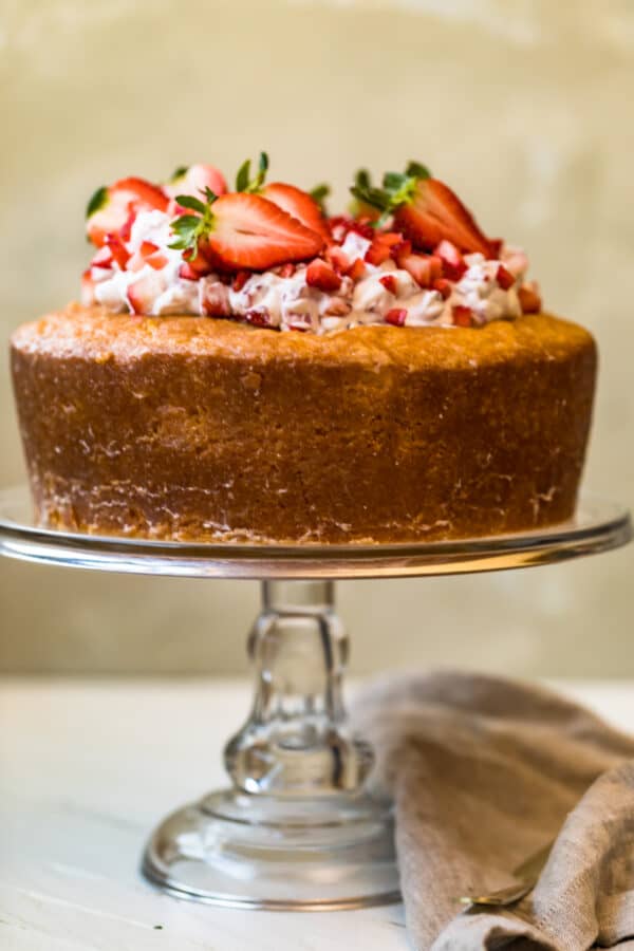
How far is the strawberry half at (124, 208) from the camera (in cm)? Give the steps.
Opposite edges: (86, 236), (162, 188)
True size ≈ 3.8 cm
Size in pixels = √((162 − 86)² + (236 − 188)²) = 90 px
Focal length ≈ 2440 px
Distance from the camera = focal length × true size / size in pixels = 2440 × 3.8 / 90 = 103.0 cm
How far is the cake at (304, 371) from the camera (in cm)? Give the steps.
Opposite edges: (10, 342), (598, 360)
True size ≈ 22.9 cm
Size in pixels = √((598 − 10)² + (360 − 342)²) = 588 px
Distance from the camera = focal length × true size / size in pixels = 2440 × 22.9 / 588 = 95.0 cm
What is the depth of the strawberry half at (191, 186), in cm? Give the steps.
Opposite edges: (162, 188), (224, 176)
True size ≈ 2.7 cm
Size in pixels = √((224 − 162)² + (188 − 176)²) = 63 px
Distance from the camera = focal length × true size / size in pixels = 2440 × 2.7 / 63 = 104.6 cm
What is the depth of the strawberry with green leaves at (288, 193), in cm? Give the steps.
Opposite edges: (236, 173), (327, 220)
True size ≈ 4.1 cm
Size in pixels = √((327 − 236)² + (220 − 173)²) = 102 px
Distance from the camera = focal length × true size / size in pixels = 2440 × 4.1 / 102 = 98.1 cm
